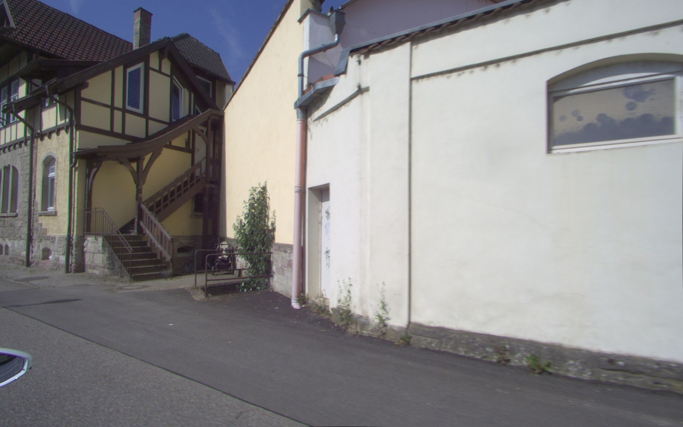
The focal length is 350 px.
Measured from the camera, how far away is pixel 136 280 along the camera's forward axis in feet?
32.2

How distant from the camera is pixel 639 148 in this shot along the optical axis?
3.42m

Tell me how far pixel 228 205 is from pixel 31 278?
6.02 metres

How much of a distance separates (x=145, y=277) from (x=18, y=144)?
9.77 meters

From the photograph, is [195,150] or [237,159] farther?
[195,150]

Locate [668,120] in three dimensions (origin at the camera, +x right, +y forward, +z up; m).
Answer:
(3.24, 3.46, 0.95)

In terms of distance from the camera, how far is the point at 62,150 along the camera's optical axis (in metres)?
12.0

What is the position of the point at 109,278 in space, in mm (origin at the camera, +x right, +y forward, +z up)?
(-6558, 9869, -1592)

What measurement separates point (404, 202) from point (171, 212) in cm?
1079

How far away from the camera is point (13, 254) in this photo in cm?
1406

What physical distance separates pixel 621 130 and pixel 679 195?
805mm

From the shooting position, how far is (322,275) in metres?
6.62

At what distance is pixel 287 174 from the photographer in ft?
25.4

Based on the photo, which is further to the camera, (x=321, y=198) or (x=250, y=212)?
(x=250, y=212)

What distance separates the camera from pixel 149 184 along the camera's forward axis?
1326cm

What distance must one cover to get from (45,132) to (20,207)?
3.38 metres

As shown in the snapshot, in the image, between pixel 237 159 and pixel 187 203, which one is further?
pixel 187 203

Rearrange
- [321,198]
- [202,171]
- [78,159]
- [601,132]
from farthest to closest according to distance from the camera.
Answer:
[202,171] > [78,159] > [321,198] > [601,132]

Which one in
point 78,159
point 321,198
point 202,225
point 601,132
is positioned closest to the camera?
point 601,132

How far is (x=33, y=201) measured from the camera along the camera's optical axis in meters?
13.0

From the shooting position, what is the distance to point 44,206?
1270 cm

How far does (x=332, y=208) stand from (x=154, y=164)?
10579 mm

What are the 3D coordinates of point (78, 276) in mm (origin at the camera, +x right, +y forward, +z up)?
(-7821, 10353, -1600)
